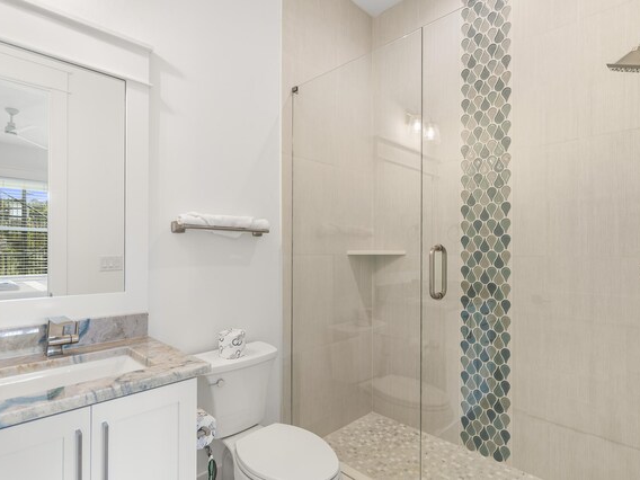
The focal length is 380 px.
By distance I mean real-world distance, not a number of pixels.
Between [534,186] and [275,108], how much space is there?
1369 mm

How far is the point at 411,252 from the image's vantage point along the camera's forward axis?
1.89 metres

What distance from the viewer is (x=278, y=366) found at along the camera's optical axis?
215 centimetres

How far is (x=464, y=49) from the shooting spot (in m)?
1.91

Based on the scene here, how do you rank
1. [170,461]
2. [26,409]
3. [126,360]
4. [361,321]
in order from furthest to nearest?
[361,321] → [126,360] → [170,461] → [26,409]

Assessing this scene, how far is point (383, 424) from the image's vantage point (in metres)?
2.07

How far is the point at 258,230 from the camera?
1.91 metres

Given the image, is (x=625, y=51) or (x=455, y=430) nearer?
(x=625, y=51)

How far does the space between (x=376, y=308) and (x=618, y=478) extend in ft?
3.99

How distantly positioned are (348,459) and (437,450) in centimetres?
48

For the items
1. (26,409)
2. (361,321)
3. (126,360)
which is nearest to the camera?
(26,409)

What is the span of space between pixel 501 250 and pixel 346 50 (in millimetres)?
1615

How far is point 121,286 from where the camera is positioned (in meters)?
1.52

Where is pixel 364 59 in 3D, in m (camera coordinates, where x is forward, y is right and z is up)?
(2.05, 0.24, 0.97)

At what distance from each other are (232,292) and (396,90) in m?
1.31

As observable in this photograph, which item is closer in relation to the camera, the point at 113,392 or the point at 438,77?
the point at 113,392

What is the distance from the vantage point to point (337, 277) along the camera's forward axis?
211 cm

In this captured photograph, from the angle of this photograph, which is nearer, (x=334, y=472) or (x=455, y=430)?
(x=334, y=472)

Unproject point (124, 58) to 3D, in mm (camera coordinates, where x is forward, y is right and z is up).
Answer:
(1530, -790, 735)

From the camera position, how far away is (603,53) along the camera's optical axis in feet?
5.24

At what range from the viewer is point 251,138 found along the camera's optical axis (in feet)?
6.55

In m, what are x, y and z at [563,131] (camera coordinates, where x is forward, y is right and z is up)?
(1.71, 1.08, 0.48)

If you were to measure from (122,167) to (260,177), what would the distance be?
702 mm
